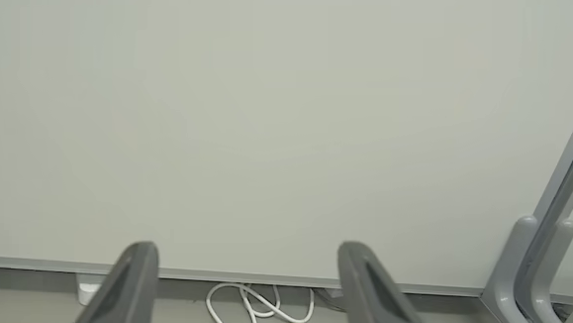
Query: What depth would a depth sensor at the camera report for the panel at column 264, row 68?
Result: Around 696 millimeters.
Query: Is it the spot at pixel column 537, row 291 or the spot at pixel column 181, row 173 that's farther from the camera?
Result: The spot at pixel column 537, row 291.
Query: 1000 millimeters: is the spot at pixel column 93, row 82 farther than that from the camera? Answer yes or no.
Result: No.
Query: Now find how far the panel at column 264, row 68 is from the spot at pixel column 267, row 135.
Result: Around 98 millimeters.
